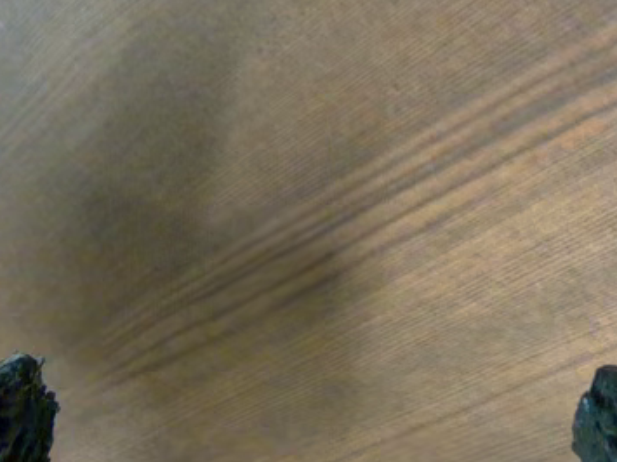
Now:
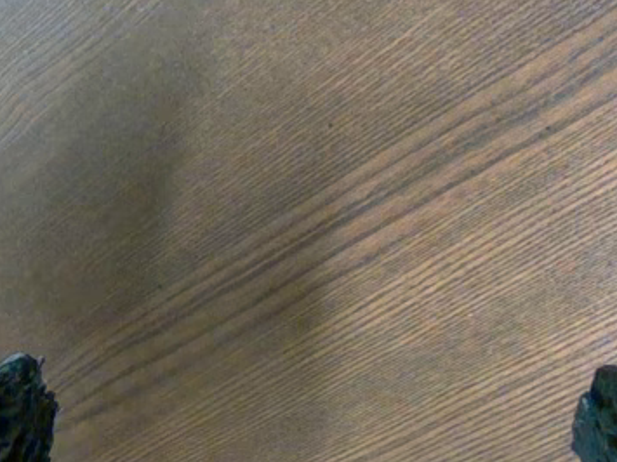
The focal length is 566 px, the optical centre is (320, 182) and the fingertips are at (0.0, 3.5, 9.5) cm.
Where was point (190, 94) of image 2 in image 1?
[248, 53]
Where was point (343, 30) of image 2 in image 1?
out of view
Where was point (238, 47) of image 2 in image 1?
[299, 4]
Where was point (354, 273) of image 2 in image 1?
[412, 240]
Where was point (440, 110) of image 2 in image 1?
[512, 70]
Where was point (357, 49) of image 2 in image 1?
[424, 5]
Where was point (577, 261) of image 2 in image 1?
out of view
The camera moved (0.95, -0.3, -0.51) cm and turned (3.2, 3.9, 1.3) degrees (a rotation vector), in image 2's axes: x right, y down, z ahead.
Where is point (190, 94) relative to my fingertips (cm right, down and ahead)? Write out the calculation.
In image 1: (248, 53)
Lens distortion: small
Without the rotation = (248, 53) rotated by (-3.2, -3.9, -1.3) degrees = (207, 87)
Parallax in x = 207 - 190 = 17 px
Pixels from centre = 207 - 320 = -113 px
Depth = (focal length * move right - pixels from centre * move ahead) / parallax = (566 * 0.95 - (-113) * (-0.51)) / 17 = (537.7 - 57.63) / 17 = 480.07 / 17 = 28.2 cm
Right of the camera = (x - centre x) * depth / focal length = (190 - 320) * 28.2 / 566 = -6.5 cm
Down from the camera = (y - centre y) * depth / focal length = (94 - 182) * 28.2 / 566 = -4.4 cm
From the fingertips = (right, down, depth) - fingertips = (-6.5, -4.4, 28.2) - (0.0, 3.5, 9.5) = (-6.5, -7.9, 18.7) cm
If I closed now, would that point be between the fingertips? no
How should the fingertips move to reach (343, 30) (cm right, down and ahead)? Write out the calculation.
In image 1: out of view, so can't triangulate
Depth ≈ 25.0 cm
Right of the camera = (x - centre x) * depth / focal length = (343 - 320) * 25.0 / 566 = 1.0 cm
Down from the camera = (y - centre y) * depth / focal length = (30 - 182) * 25.0 / 566 = -6.7 cm
From the fingertips = (right, down, depth) - fingertips = (1.0, -6.7, 25.0) - (0.0, 3.5, 9.5) = (1.0, -10.2, 15.5) cm
If I closed now, would that point be between the fingertips? no
